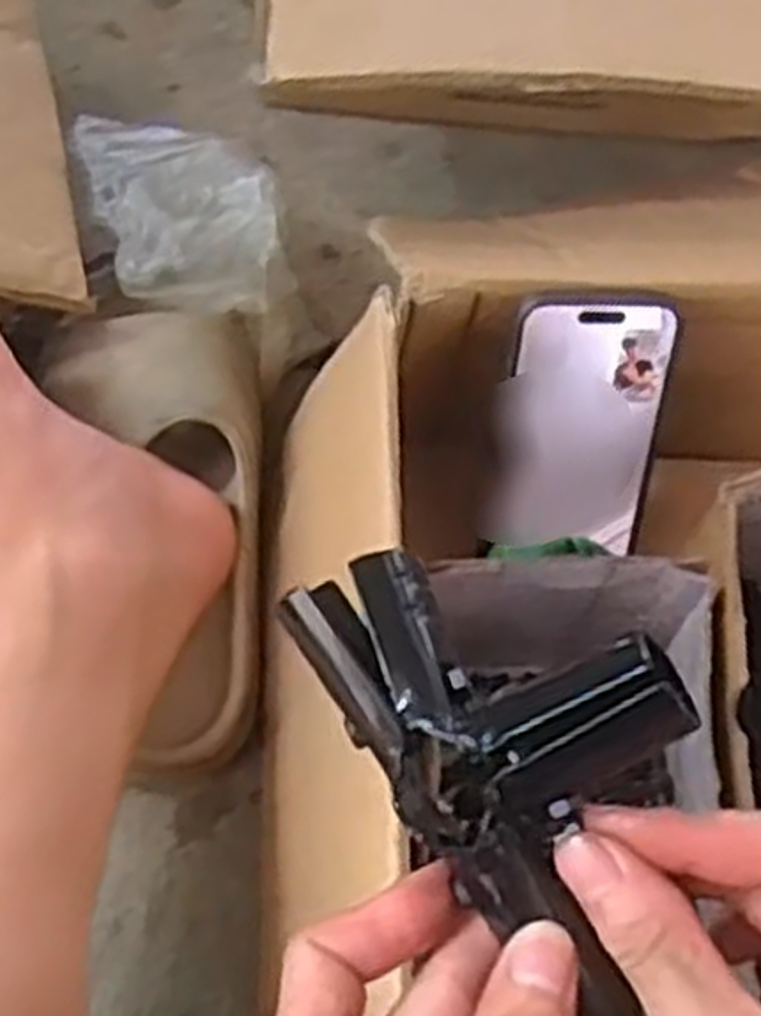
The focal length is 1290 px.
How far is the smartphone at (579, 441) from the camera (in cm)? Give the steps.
Edges: (599, 297), (547, 544)
True size across the line of sight ~ 11.2 cm
Size in the image = sqrt((599 - 547)**2 + (544 - 297)**2) = 252 px
Distance = focal length * true size / size in the image = 1290 * 11.2 / 252 = 57.3 cm
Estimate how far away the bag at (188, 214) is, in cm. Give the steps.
Edges: (87, 200), (278, 200)
True size across the line of sight ~ 9.5 cm
Size in the image = 278 - 87 = 191 px
Distance = focal length * true size / size in the image = 1290 * 9.5 / 191 = 64.2 cm
